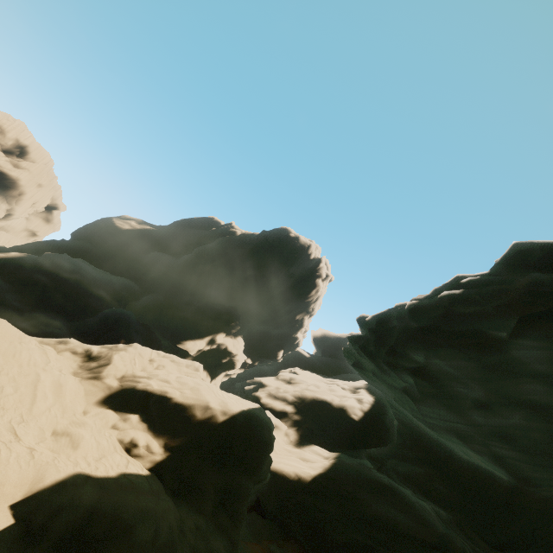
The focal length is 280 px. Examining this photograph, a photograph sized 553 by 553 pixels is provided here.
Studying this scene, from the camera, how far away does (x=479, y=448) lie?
1320 cm

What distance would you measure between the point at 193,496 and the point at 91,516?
3413 millimetres

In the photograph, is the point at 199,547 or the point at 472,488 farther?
the point at 472,488

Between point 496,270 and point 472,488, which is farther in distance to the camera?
point 472,488

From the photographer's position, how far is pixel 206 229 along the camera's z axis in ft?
194

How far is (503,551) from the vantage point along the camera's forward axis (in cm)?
1366

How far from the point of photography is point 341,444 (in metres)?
28.3

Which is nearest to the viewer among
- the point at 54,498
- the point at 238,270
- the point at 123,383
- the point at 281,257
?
the point at 54,498

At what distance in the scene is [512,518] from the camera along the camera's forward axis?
44.7 feet

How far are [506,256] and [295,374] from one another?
113ft

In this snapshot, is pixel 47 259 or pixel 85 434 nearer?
pixel 85 434

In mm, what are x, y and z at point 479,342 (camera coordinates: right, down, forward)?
(6784, 2213, 9258)

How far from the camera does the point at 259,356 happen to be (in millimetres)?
47062

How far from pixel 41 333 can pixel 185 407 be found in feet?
66.8

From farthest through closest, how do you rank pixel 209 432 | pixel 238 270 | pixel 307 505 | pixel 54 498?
pixel 238 270 > pixel 307 505 > pixel 209 432 > pixel 54 498

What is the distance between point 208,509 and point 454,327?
9756 mm

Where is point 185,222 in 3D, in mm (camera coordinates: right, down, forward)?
(-19647, -11639, 59594)

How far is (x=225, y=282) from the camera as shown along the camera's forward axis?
126 feet

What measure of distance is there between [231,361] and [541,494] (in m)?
29.2

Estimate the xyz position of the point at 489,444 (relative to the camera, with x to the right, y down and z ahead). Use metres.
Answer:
(9.86, 7.78, 12.80)

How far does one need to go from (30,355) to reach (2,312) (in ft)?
62.2

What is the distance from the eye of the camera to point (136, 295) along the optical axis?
116ft

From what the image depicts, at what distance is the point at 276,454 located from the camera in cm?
2400
